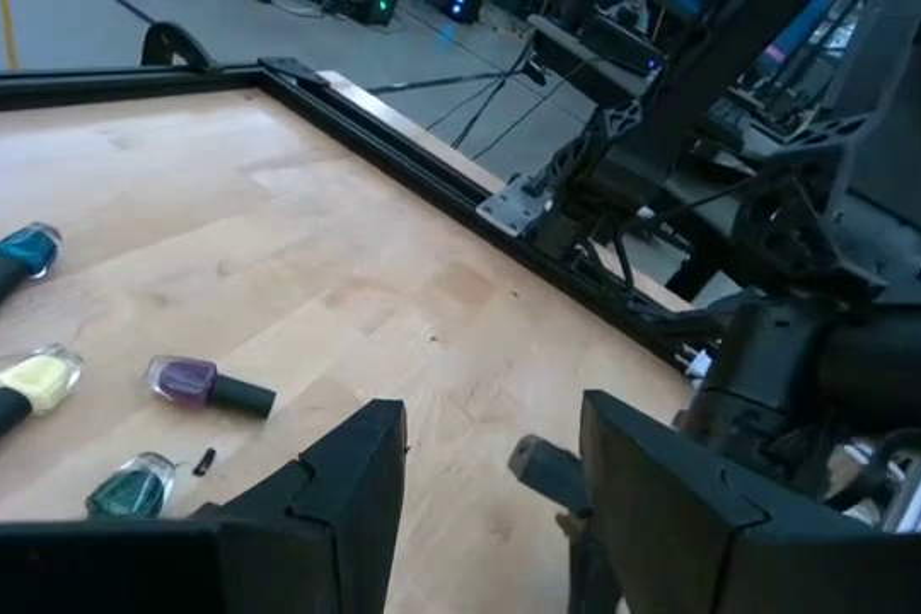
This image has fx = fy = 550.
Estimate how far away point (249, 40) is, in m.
3.178
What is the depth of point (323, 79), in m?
0.654
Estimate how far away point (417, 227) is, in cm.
52.3
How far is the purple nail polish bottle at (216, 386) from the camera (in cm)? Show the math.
Actual span ≈ 6.1 cm
Edges: (146, 375), (272, 396)
Span in the image = √((272 - 146)² + (396 - 375)²) = 128 px
Depth = focal length · actual span / span in the image = 550 · 6.1 / 128 = 26.2 cm
